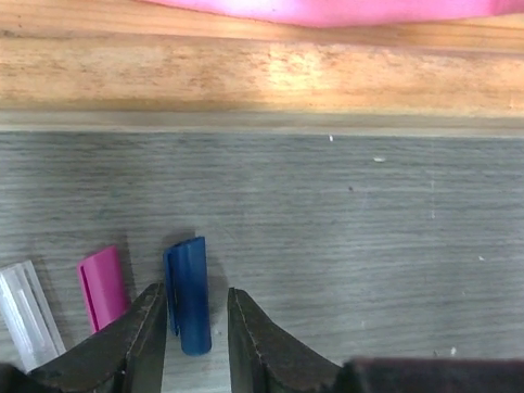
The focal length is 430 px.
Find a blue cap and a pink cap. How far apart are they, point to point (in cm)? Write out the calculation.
Blue cap: pixel (184, 258), depth ≈ 14.6 cm
Pink cap: pixel (100, 275), depth ≈ 14.0 cm
Difference in the image plane ≈ 2.8 cm
Depth difference = 14.6 − 14.0 = 0.6 cm
Distance = √(difference in the image plane² + depth difference²) = √(2.8² + 0.6²) = 2.9 cm
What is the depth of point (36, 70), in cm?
8.9
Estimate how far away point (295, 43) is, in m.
0.10
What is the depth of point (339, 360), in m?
0.17
